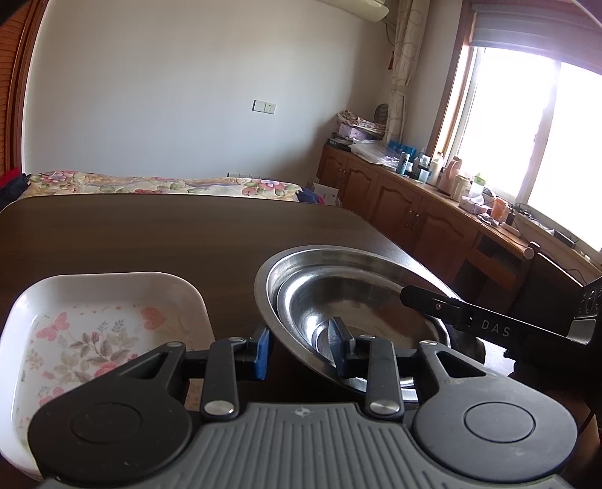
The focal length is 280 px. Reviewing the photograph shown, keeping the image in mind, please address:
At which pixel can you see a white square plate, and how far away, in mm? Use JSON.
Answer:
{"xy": [94, 327], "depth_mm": 153}

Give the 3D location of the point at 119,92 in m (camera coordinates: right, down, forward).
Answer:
(-1.254, -1.164, 1.343)

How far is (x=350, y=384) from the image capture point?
111mm

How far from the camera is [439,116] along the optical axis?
161.2 cm

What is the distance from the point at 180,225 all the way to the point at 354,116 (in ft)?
6.792

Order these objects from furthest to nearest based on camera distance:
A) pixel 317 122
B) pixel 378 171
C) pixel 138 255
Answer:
pixel 317 122
pixel 378 171
pixel 138 255

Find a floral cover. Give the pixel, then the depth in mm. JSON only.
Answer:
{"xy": [151, 186], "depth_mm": 1098}

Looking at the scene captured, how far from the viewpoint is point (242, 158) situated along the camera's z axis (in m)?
2.021

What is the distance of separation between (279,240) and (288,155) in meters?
1.967

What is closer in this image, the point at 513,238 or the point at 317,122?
the point at 513,238

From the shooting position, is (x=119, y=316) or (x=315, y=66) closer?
(x=119, y=316)

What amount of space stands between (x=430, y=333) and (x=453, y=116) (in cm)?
201.3

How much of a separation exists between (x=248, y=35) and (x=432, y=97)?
1404mm

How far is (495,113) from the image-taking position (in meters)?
1.335

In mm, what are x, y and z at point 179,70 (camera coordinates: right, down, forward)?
(-851, -1319, 1455)

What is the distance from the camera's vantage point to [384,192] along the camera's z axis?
164.4 centimetres

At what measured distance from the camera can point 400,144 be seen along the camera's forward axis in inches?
72.52

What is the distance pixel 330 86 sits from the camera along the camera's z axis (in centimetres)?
194.5

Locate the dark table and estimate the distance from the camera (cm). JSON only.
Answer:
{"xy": [151, 233], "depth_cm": 30.4}

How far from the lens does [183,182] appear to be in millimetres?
1240
